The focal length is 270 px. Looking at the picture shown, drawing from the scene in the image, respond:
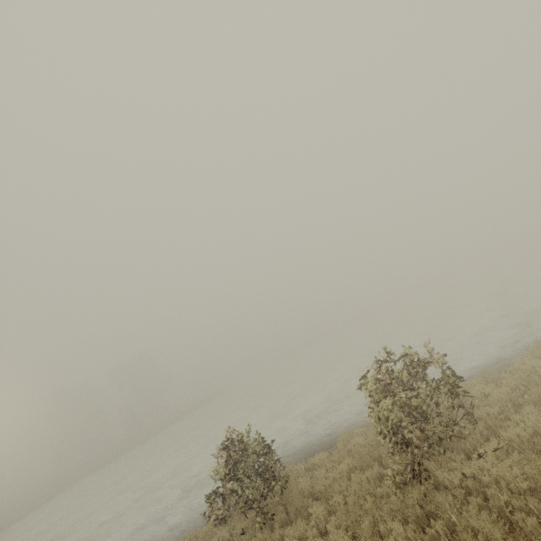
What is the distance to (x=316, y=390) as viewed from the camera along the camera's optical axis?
21562mm

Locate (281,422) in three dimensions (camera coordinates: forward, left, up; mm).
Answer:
(17641, -689, -9895)

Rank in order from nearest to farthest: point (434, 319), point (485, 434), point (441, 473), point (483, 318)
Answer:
point (441, 473) → point (485, 434) → point (483, 318) → point (434, 319)

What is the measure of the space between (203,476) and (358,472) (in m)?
11.0

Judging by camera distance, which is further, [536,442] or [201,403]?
[201,403]

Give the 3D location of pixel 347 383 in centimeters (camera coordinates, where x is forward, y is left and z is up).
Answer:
(1898, -537, -792)

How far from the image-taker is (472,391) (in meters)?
8.33

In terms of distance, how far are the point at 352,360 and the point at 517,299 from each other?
13.6 m

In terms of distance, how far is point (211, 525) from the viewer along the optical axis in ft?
29.3

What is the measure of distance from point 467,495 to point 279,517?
474cm

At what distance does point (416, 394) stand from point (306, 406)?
13.6 meters

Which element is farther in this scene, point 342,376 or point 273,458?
point 342,376

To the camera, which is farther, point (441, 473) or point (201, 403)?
point (201, 403)

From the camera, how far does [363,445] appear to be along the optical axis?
27.0 ft

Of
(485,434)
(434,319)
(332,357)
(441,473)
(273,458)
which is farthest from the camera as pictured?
(332,357)
